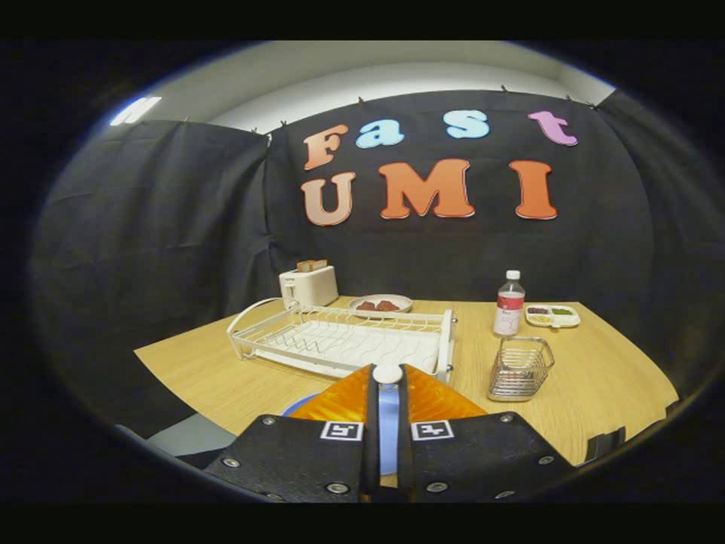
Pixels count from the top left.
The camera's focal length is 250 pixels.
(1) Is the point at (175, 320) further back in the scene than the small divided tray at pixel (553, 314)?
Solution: Yes.
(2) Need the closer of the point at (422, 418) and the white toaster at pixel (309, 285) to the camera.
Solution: The point at (422, 418).
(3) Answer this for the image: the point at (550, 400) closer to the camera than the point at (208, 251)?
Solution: Yes.
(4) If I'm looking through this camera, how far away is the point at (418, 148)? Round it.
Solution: 0.79 meters.
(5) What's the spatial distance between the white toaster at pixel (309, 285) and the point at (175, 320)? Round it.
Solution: 0.71 meters.
